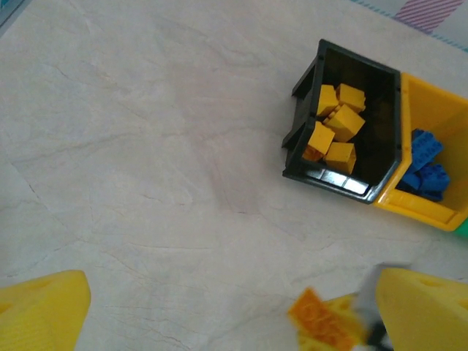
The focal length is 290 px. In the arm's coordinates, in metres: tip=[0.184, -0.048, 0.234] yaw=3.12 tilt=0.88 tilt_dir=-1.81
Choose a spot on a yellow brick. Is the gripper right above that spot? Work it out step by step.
Yellow brick: pixel (340, 157)
Spot straight below the gripper: (173, 293)
Offset right in the image ≈ 0.198 m
Offset up in the image ≈ 0.161 m
Image right, in the arm's axes = (cos(yaw), sin(yaw)) = (cos(3.12), sin(3.12)) = (-1.000, 0.022)
Image up, in the arm's axes = (-sin(yaw), cos(yaw)) = (-0.022, -1.000)
Move = offset right × image right + offset up × image up = 0.198 × (-1.000, 0.022) + 0.161 × (-0.022, -1.000) = (-0.202, -0.157) m
Goal = tip + move = (0.184, -0.048) + (-0.202, -0.157) = (-0.018, -0.205) m
Length of the move = √((-0.202)² + (-0.157)²) = 0.256 m
Lined up (within 0.02 m)? 0.256 ≥ 0.02, so no
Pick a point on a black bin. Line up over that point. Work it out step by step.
Black bin: pixel (335, 66)
Spot straight below the gripper: (173, 293)
Offset right in the image ≈ 0.191 m
Offset up in the image ≈ 0.284 m
Image right, in the arm's axes = (cos(yaw), sin(yaw)) = (cos(3.12), sin(3.12)) = (-1.000, 0.022)
Image up, in the arm's axes = (-sin(yaw), cos(yaw)) = (-0.022, -1.000)
Move = offset right × image right + offset up × image up = 0.191 × (-1.000, 0.022) + 0.284 × (-0.022, -1.000) = (-0.197, -0.280) m
Goal = tip + move = (0.184, -0.048) + (-0.197, -0.280) = (-0.013, -0.328) m
Length of the move = √((-0.197)² + (-0.280)²) = 0.342 m
Already lined up (within 0.02 m)? 0.342 ≥ 0.02, so no
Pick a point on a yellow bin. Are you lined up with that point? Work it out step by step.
Yellow bin: pixel (431, 109)
Spot straight below the gripper: (173, 293)
Offset right in the image ≈ 0.342 m
Offset up in the image ≈ 0.242 m
Image right, in the arm's axes = (cos(yaw), sin(yaw)) = (cos(3.12), sin(3.12)) = (-1.000, 0.022)
Image up, in the arm's axes = (-sin(yaw), cos(yaw)) = (-0.022, -1.000)
Move = offset right × image right + offset up × image up = 0.342 × (-1.000, 0.022) + 0.242 × (-0.022, -1.000) = (-0.347, -0.234) m
Goal = tip + move = (0.184, -0.048) + (-0.347, -0.234) = (-0.163, -0.282) m
Length of the move = √((-0.347)² + (-0.234)²) = 0.419 m
Lined up (within 0.02 m)? 0.419 ≥ 0.02, so no
